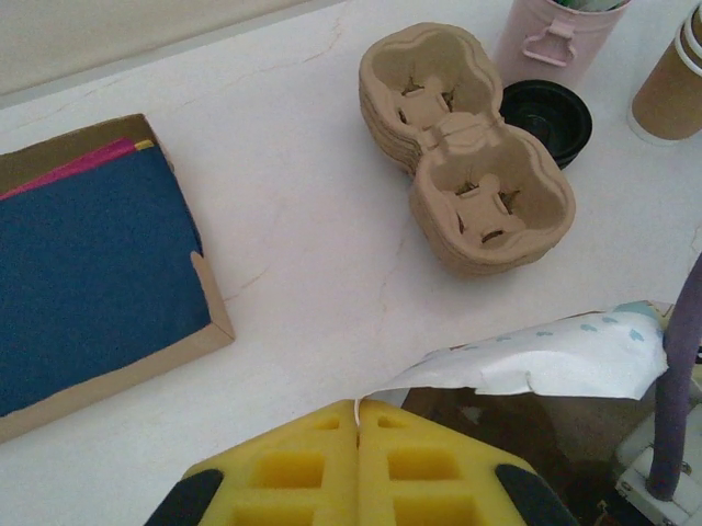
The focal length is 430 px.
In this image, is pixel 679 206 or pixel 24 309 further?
pixel 679 206

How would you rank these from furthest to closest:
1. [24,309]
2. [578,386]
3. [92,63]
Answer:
1. [92,63]
2. [24,309]
3. [578,386]

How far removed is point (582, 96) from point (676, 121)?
9.0cm

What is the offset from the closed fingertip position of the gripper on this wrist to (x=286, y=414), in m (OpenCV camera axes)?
(-0.052, 0.083, 0.240)

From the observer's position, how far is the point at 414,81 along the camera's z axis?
38.6 cm

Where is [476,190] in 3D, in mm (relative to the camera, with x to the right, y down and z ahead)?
(104, -60, 359)

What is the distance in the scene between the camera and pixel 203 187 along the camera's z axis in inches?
16.04

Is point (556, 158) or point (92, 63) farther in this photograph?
point (92, 63)

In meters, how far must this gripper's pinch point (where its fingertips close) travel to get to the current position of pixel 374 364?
0.259

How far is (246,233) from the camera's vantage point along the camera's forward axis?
390 millimetres

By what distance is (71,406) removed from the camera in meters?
0.311

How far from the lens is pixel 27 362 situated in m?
0.332

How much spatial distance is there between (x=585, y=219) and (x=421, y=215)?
0.176 metres

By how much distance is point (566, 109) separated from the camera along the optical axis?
1.299 ft

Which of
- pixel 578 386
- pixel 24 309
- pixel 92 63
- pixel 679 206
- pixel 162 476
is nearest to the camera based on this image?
pixel 578 386

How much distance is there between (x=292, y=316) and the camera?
14.25 inches

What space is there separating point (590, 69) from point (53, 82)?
581 mm

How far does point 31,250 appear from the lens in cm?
36.4

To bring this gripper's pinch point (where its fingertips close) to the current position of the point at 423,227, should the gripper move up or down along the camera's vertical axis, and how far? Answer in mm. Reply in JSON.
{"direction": "up", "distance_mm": 62}

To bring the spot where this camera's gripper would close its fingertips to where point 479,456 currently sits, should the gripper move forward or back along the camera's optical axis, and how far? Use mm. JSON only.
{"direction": "back", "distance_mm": 27}

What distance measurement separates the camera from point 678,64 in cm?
35.8

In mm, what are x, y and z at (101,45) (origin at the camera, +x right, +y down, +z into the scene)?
(-276, -239, 470)

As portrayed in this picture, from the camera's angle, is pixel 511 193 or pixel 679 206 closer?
pixel 511 193

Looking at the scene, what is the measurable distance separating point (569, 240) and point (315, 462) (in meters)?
0.380

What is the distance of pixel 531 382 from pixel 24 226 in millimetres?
432

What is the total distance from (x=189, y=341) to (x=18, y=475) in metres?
0.168

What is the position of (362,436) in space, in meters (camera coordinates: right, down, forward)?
(0.002, 0.030, 0.073)
